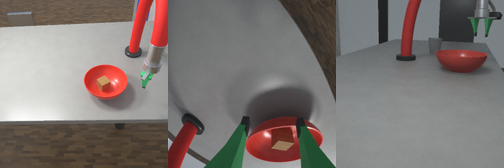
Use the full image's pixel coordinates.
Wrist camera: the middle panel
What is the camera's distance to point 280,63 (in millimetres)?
188

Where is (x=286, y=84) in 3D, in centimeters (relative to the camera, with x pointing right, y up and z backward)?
(6.9, -0.2, -20.6)

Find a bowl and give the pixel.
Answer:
(263, 140)

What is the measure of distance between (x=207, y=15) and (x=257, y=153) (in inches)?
13.93

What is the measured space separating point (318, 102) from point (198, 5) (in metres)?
0.340

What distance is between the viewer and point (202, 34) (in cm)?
18.5

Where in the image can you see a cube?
(282, 138)

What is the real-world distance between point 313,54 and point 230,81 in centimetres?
17.4

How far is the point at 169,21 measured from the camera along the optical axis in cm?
17.9

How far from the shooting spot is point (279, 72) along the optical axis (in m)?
0.197

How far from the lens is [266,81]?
21.0 cm

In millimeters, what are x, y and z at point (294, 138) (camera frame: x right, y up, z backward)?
(122, -167, -275)

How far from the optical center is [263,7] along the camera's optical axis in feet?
0.481

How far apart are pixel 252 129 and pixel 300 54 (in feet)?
0.768

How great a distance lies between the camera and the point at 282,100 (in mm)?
226

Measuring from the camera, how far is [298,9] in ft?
2.417
